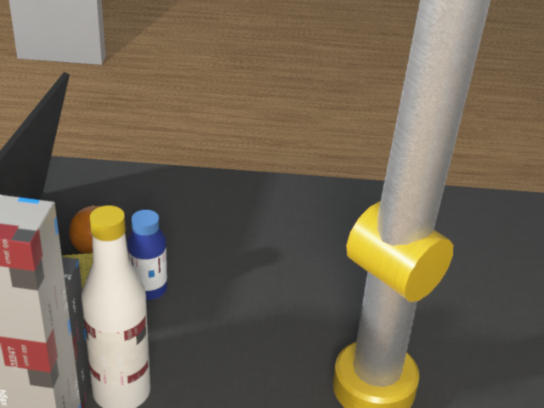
> Next, the distance between the bottle @ (115, 316) and the point at (313, 392).
[A] 0.241 m
[B] 0.505 m
[A] 0.241 m
> Next, the distance between the point at (95, 359) and the point at (65, 105).
[A] 1.965 m
[B] 3.670 m
[A] 1.965 m
> Next, the distance between the point at (42, 338) and the point at (443, 8).
[A] 0.409 m
[B] 0.884 m
[A] 0.409 m
> Next, the distance between the point at (436, 44) and the point at (443, 33). I need it in meters.
0.010 m
